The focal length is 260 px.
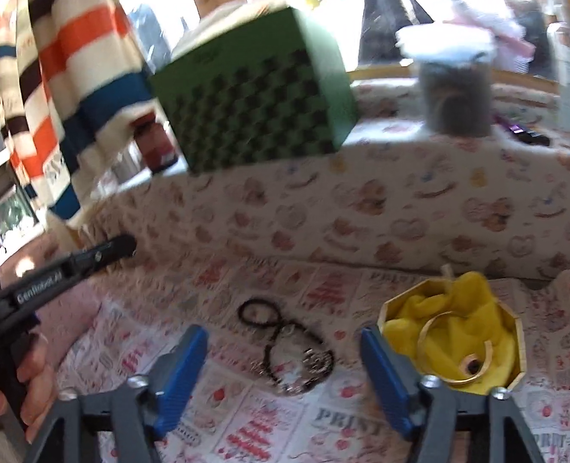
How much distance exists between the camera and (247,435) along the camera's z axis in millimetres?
157

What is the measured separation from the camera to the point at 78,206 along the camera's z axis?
450mm

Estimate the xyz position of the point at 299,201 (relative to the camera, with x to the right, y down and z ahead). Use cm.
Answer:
(1.6, -3.3, 28.1)

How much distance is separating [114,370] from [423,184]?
39.2cm

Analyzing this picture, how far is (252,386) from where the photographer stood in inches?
7.74

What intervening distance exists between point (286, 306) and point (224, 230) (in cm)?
14.9

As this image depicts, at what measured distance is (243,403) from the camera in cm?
18.3

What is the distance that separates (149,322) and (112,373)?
87 mm

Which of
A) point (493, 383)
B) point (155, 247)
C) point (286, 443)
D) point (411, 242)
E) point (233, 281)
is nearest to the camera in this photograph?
point (493, 383)

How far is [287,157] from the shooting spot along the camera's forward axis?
0.23 metres

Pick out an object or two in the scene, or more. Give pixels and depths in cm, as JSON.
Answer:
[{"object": "printed cloth", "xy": [286, 434], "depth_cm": 15.3}]

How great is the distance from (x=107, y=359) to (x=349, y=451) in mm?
307

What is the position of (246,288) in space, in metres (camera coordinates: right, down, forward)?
(-0.046, 0.068, 0.310)

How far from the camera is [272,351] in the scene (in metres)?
0.23

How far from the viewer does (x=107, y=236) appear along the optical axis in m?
0.54

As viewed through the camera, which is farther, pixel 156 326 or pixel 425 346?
pixel 156 326

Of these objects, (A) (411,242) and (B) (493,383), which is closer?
(B) (493,383)

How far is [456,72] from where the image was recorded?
155 millimetres
